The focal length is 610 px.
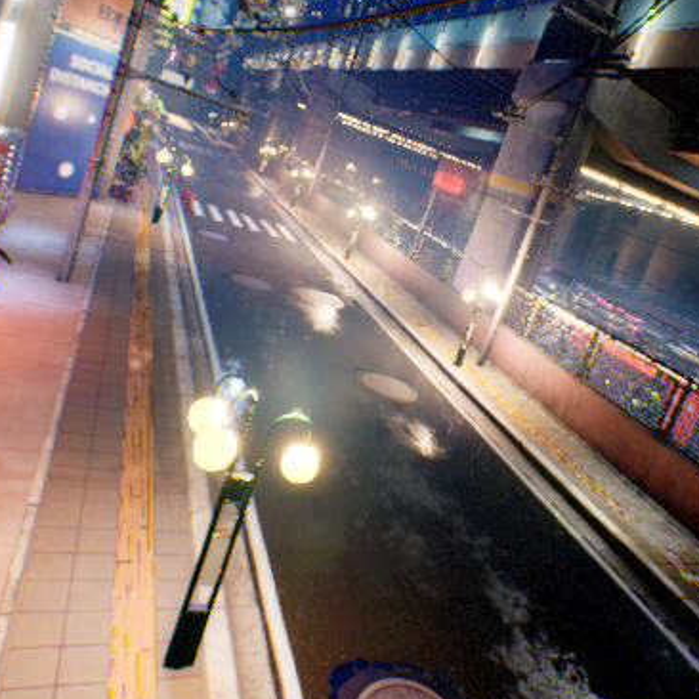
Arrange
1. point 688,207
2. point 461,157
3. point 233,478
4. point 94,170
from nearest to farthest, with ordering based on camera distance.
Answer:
1. point 233,478
2. point 94,170
3. point 688,207
4. point 461,157

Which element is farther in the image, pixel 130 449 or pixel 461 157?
pixel 461 157

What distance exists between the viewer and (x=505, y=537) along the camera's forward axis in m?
9.03

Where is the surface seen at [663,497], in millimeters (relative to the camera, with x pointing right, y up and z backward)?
(5836, -2698, -11060)

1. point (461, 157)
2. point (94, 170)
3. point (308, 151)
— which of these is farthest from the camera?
point (461, 157)

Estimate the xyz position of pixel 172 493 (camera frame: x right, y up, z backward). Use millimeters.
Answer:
(-1886, -1526, -7442)

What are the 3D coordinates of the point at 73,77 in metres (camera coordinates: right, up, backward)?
(-7.45, 7.55, -17.08)

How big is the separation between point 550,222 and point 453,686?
1570 cm

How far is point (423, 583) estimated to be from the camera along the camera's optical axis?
7578 mm

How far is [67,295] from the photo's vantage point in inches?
468

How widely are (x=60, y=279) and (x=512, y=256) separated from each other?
13.1 metres

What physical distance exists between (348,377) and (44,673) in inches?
330

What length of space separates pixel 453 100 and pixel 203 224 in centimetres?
1895

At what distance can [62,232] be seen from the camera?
1546cm

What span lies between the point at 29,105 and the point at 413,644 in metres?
16.6

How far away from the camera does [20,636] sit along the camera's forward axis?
5341 mm

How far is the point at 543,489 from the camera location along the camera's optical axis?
1082 centimetres

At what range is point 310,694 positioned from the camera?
5.81m

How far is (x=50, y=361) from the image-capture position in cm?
941

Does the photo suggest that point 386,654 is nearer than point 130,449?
Yes

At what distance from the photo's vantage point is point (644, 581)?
899cm

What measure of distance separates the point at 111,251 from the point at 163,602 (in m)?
11.1

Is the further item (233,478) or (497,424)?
(497,424)
